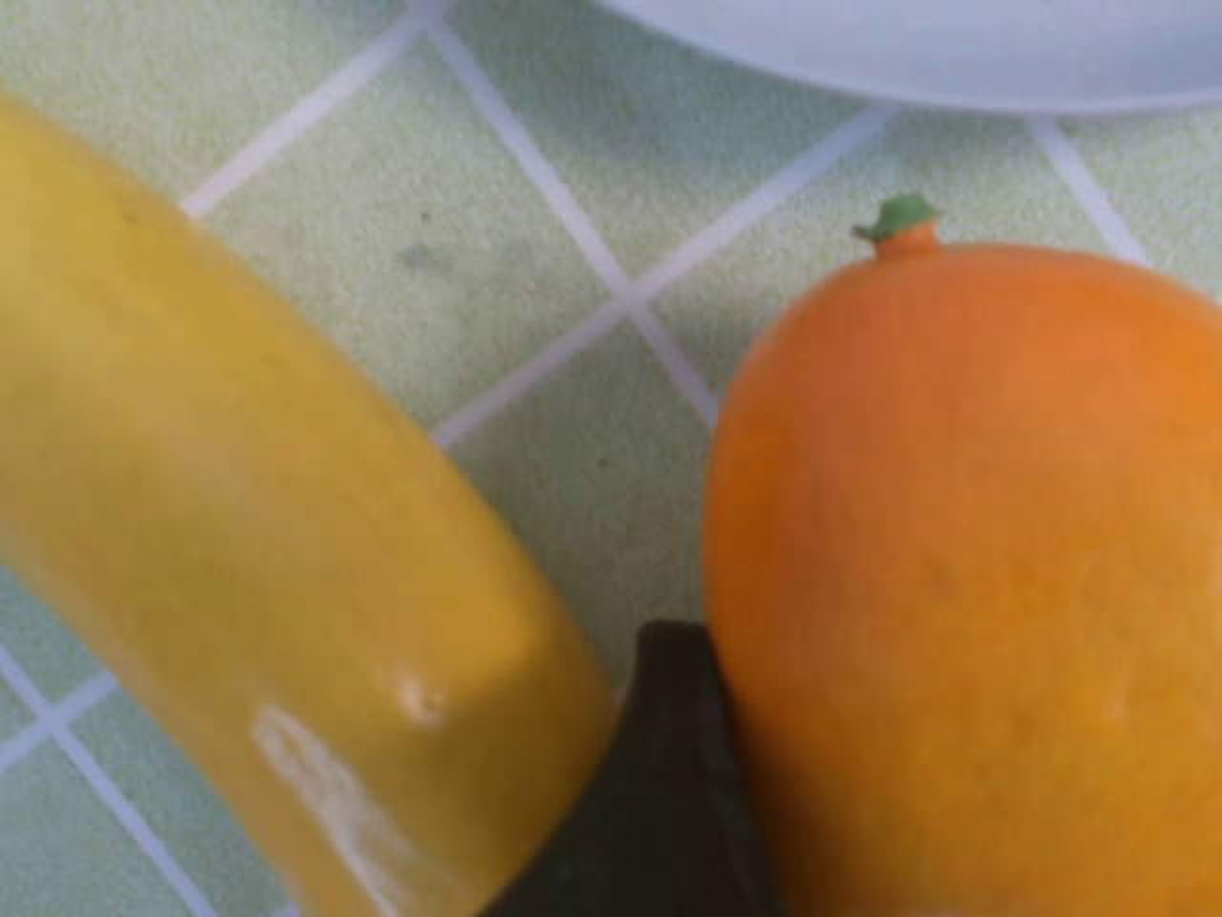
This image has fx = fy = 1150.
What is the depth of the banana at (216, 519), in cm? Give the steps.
True size ≈ 3.7 cm
Endpoints: (82, 636), (371, 386)
Size in pixels = √((371 - 82)² + (636 - 386)²) = 382 px
Distance = focal length · true size / size in pixels = 1150 · 3.7 / 382 = 11.1 cm
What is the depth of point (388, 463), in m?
0.11
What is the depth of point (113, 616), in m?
0.11
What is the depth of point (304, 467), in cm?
10.2
